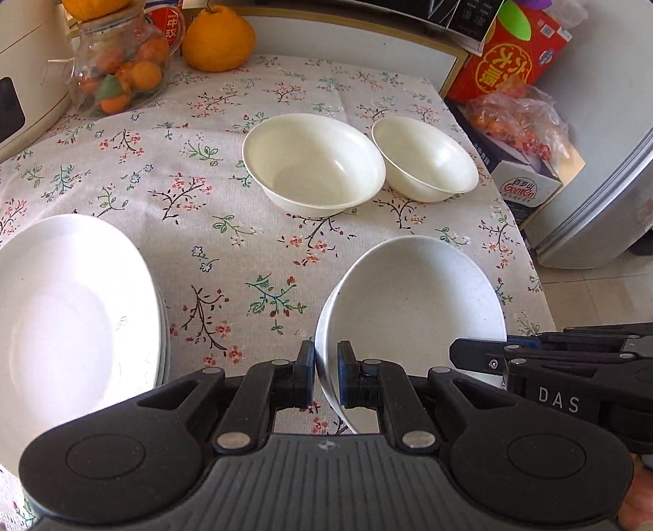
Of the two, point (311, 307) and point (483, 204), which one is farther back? point (483, 204)
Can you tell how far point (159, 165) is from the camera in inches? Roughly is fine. 10
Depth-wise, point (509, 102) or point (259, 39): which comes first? point (259, 39)
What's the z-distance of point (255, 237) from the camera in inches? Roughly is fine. 9
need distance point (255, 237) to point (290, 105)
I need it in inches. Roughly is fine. 8
